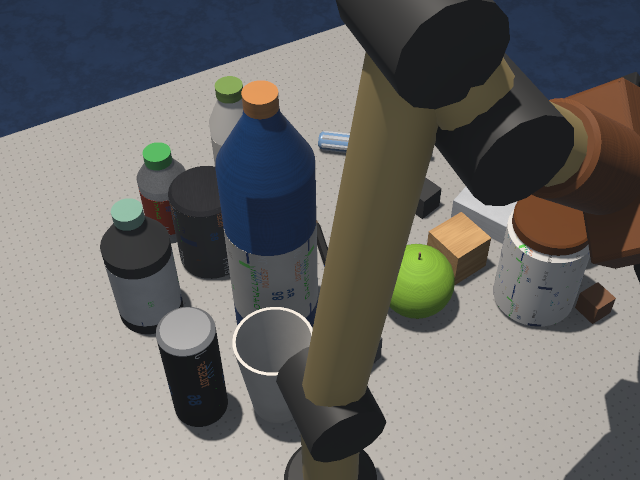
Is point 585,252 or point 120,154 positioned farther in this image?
point 120,154

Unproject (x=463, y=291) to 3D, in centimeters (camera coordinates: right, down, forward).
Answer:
(15.7, 5.6, 99.4)

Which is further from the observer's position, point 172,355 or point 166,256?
point 166,256

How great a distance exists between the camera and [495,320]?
96.8cm

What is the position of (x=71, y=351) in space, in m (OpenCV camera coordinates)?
(-0.259, 0.116, 0.948)

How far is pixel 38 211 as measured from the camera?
3.535 ft

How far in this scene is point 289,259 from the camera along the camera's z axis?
2.751ft

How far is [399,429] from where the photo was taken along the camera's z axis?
885mm

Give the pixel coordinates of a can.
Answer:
[193,365]

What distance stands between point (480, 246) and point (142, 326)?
0.369 metres

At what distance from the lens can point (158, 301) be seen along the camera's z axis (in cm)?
92.5

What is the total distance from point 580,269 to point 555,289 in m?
0.031

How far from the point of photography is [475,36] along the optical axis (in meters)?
0.441

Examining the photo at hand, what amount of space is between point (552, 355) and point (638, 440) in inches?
4.65

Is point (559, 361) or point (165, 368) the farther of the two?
point (559, 361)

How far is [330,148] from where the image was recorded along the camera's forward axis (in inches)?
44.40

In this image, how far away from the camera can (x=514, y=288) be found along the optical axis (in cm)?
92.8

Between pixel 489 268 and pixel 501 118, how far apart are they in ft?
1.837
